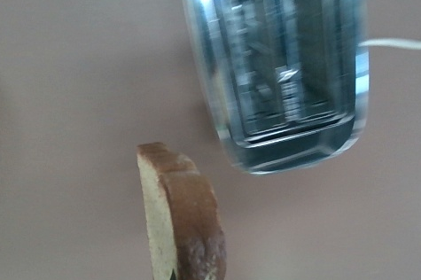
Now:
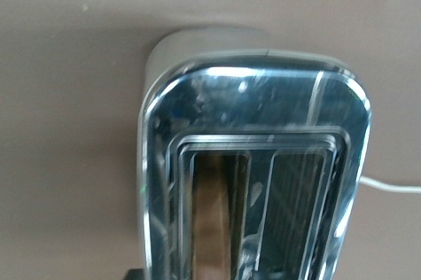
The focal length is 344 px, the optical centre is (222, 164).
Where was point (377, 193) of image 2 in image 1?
[412, 53]
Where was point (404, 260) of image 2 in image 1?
out of view
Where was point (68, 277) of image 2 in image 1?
hidden
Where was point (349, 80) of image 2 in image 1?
out of view
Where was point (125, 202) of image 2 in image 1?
[191, 103]
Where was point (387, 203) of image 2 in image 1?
out of view
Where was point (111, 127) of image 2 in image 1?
[167, 38]
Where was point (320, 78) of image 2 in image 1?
out of view
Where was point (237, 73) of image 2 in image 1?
out of view
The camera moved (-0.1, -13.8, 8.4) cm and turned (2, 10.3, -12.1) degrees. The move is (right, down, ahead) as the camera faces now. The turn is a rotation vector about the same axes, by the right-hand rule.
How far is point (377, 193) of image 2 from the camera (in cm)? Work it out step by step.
Same point in image 1: (412, 53)
Lens distortion: small
With the camera's turn undone = (412, 53) rotated by (-2, -10.3, 12.1) degrees = (353, 107)
Shift in y = 107 - 193 = -86 px
Pixels from centre = 107 - 164 = -57 px
Depth = (focal length * move down - pixels from centre * move ahead) / shift = (344 * (-13.8) - (-57) * 8.4) / (-86) = (-4747.2 - (-478.8)) / (-86) = -4268.4 / (-86) = 49.6 cm
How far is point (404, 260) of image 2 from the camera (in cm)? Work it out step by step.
Same point in image 1: out of view, so can't triangulate
Estimated depth: about 56.5 cm
